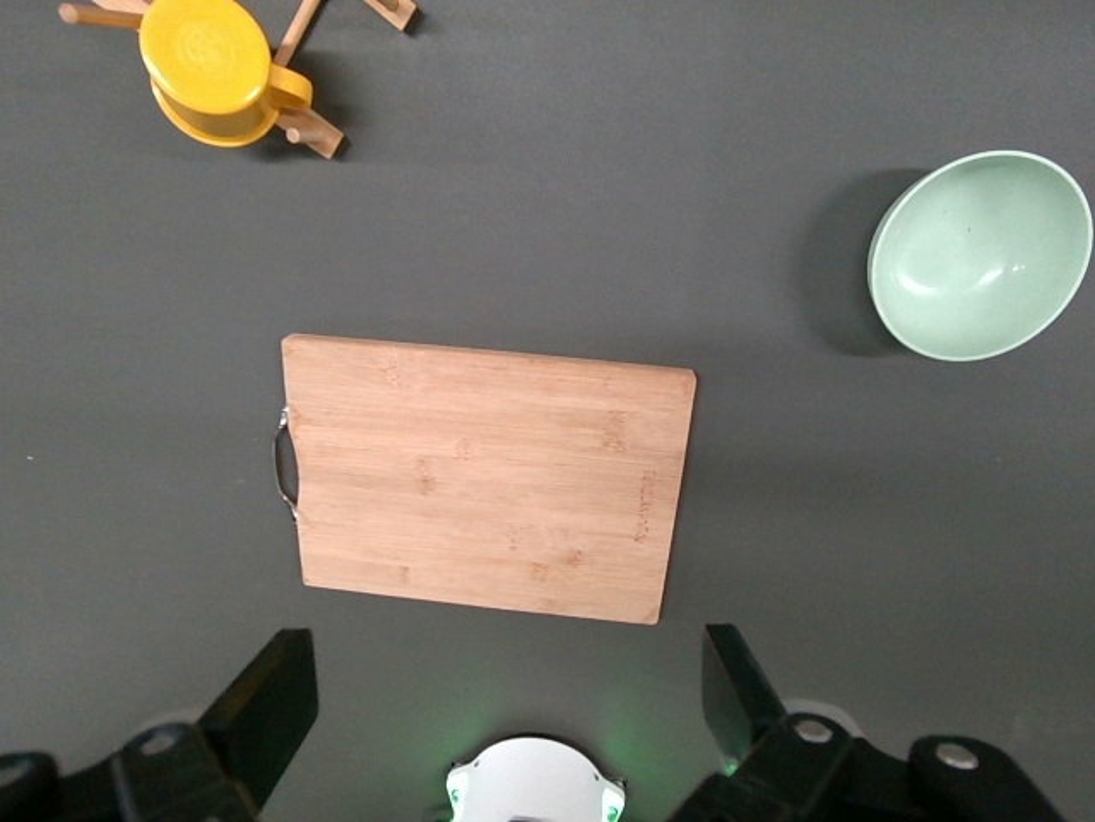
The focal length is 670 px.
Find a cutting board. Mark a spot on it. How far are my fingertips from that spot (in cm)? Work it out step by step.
Where the fingertips would meet: at (511, 669), depth ≈ 16.4 cm
Cutting board: at (469, 478), depth ≈ 56.4 cm
Forward = object depth - fingertip depth = 56.4 - 16.4 = 40.0 cm
Right of the fingertips ≈ -6.0 cm
Down from the fingertips ≈ -1.1 cm
Straight-line distance = √(forward² + right² + down²) = √(40.0² + (-6.0)² + (-1.1)²) = 40.5 cm
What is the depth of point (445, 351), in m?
0.528
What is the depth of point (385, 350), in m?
0.530
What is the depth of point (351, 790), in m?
0.727
